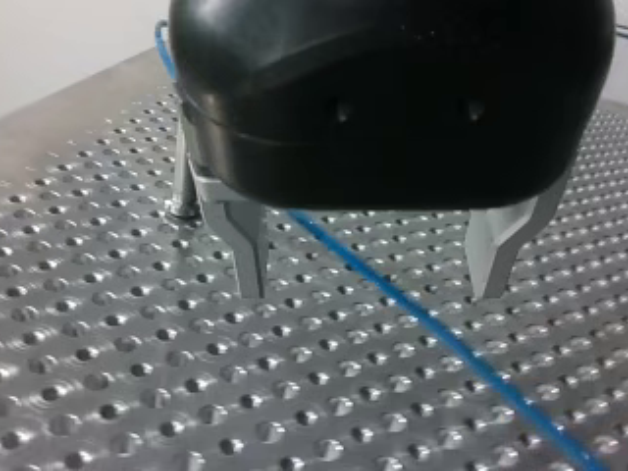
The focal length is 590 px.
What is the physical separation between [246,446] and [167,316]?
68 millimetres

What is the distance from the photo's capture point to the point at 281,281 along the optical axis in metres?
0.270

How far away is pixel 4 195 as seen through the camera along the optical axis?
28.7cm

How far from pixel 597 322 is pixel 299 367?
0.518ft

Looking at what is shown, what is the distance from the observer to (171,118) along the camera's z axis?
404mm

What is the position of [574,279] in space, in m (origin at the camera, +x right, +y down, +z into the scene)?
(0.141, 0.024, 0.320)

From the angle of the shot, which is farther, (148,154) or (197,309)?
(148,154)

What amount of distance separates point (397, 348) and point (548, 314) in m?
0.088

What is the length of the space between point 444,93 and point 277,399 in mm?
154

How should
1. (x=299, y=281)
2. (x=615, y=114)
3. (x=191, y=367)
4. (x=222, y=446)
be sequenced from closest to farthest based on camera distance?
(x=222, y=446) < (x=191, y=367) < (x=299, y=281) < (x=615, y=114)

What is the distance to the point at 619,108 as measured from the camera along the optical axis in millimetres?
663

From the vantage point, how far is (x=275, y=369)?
0.220 metres

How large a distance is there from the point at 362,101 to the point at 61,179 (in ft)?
0.878

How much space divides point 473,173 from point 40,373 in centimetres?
16.9

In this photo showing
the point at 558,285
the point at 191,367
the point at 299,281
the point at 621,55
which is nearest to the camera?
the point at 191,367

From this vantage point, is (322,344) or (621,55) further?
(621,55)

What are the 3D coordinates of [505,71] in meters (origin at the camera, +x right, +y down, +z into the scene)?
(0.024, -0.021, 0.077)

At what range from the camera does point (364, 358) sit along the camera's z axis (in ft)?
0.769

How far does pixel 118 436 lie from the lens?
18.4 cm

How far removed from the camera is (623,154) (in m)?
0.525

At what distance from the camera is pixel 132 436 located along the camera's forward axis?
0.185 meters

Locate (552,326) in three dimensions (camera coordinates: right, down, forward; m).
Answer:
(0.112, 0.043, 0.277)

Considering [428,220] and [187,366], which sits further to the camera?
[428,220]
